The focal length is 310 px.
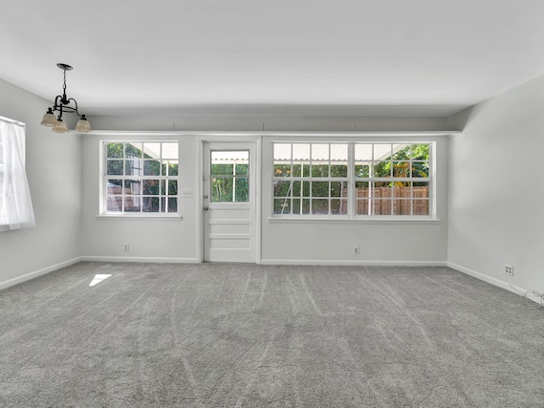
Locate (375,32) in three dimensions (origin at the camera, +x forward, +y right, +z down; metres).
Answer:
(2.64, 0.86, -1.44)

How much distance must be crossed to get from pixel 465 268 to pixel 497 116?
2.22 m

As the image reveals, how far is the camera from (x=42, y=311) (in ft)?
9.83

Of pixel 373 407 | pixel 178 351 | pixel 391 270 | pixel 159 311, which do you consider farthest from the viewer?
pixel 391 270

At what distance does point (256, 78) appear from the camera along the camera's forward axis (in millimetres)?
3666

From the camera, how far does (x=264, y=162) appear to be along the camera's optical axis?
17.4 feet

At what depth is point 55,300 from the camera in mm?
3304

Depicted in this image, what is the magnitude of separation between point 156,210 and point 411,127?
15.1 ft

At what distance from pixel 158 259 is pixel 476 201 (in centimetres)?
505

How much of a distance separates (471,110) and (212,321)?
4.68 meters

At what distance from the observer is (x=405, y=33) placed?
265 cm

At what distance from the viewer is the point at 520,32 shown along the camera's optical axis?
8.60 feet

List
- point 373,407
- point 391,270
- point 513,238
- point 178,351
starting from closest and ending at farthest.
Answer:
point 373,407
point 178,351
point 513,238
point 391,270

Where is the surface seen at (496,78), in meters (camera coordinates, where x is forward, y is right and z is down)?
(3.65, 2.58, -1.44)

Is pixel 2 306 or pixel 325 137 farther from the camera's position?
pixel 325 137

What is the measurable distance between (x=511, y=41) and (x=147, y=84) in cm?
381

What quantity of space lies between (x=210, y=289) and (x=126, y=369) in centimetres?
180

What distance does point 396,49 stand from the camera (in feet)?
9.60

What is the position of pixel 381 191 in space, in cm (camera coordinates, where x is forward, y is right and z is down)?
(548, 191, -22)

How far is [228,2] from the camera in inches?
86.8

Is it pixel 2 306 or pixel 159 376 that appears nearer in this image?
pixel 159 376

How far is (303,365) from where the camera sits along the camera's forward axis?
6.88 ft

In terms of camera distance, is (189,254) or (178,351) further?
(189,254)
